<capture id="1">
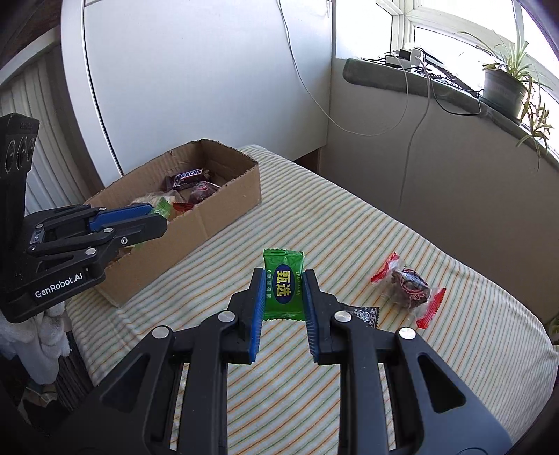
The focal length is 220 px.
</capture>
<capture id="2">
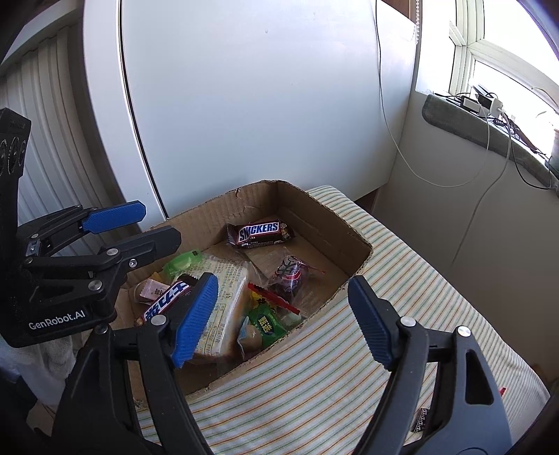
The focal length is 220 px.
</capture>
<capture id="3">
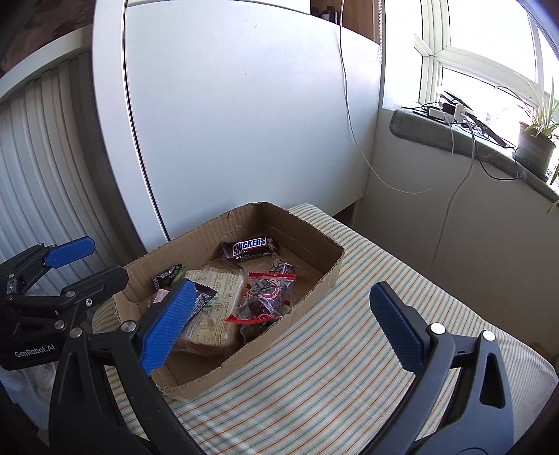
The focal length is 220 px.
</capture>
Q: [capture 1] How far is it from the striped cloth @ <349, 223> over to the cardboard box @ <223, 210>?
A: 6.3 inches
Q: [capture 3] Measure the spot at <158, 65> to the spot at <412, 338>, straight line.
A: 12.7 inches
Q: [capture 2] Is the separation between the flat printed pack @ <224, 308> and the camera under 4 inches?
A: no
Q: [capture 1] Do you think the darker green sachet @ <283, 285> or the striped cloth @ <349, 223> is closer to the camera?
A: the darker green sachet
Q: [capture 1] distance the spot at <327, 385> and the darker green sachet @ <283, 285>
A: 4.6 inches
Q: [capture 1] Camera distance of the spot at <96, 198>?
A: 9.5 inches
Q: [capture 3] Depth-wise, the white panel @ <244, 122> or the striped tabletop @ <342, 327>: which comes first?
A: the striped tabletop
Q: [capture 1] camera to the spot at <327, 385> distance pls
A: 5.6 inches
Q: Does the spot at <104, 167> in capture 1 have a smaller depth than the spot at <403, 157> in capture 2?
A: yes
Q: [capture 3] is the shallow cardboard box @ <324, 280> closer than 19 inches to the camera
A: yes
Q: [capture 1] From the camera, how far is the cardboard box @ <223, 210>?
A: 9.8 inches
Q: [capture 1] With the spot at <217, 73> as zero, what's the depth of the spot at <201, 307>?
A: -5.4 inches
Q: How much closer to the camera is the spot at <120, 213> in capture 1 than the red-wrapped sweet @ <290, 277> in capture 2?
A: 2.1 inches
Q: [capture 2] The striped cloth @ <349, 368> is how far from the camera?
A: 6.4 inches
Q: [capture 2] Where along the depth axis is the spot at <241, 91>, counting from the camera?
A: 8.9 inches
